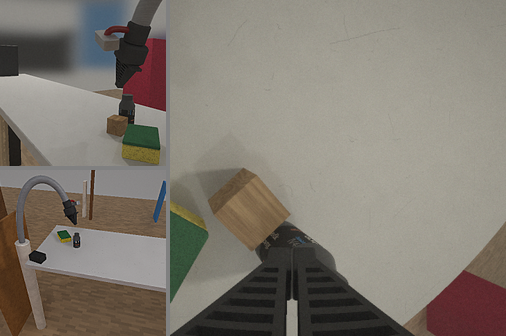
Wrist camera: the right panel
> How far does the camera sit from the cube at [248, 208]?
[1] 17.9 centimetres
[2] 75.6 centimetres
[3] 36.8 centimetres
1
> Give the depth of the spot at [443, 218] relative to the camera.
[1] 77.1 centimetres
[2] 37.6 centimetres
2
> What's the extra depth of the spot at [462, 74] beyond the spot at [214, 66]?
[1] 64.7 centimetres
[2] 33.9 centimetres
[3] 17.7 centimetres
3
> Check whether the spot at [195, 80] lies at a greater depth than the spot at [492, 301].
[1] Yes
[2] No
2
> In this picture, how far from the camera is the spot at [223, 5]?
[1] 50.2 centimetres
[2] 18.4 centimetres
[3] 30.4 centimetres
[4] 83.0 centimetres
2
> Please determine how far apart the spot at [214, 66] and the cube at [248, 208] are.
[1] 11.5 centimetres
[2] 2.5 centimetres
[3] 1.2 centimetres
[4] 5.3 centimetres
1
> What distance separates the spot at [452, 215] from the camera?
[1] 236.2 centimetres
[2] 38.9 centimetres
[3] 71.0 centimetres
[4] 129.5 centimetres
2
